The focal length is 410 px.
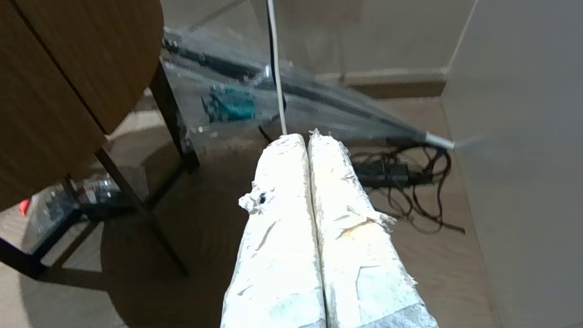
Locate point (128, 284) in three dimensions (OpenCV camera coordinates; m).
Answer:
(-0.289, 0.214, 0.703)

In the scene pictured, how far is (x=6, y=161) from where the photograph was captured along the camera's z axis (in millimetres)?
286

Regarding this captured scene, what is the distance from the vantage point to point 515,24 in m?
0.60

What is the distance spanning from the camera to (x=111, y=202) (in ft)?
2.50

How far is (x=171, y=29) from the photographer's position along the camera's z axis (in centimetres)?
73.8

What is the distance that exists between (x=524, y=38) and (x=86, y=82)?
56.1 cm

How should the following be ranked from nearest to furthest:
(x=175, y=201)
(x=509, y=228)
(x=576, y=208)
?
1. (x=576, y=208)
2. (x=509, y=228)
3. (x=175, y=201)

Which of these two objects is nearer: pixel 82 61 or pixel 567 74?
pixel 82 61

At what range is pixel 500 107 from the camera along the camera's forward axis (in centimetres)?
64.9

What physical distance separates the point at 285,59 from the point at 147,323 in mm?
547

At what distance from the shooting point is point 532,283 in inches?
23.04

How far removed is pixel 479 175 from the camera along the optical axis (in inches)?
28.71

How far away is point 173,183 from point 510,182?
1.920ft

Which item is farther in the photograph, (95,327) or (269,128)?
(269,128)

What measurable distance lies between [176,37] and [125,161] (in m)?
0.28

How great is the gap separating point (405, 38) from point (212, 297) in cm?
58.9

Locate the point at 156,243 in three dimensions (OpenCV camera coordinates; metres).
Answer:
(-0.251, 0.147, 0.738)

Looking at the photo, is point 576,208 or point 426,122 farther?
point 426,122

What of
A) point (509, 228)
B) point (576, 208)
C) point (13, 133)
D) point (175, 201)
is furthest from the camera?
point (175, 201)

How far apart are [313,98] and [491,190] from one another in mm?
344

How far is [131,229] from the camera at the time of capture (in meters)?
0.75

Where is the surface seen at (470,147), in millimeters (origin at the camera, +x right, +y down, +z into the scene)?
(324, -29, 758)

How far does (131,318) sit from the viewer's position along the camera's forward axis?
26.63 inches
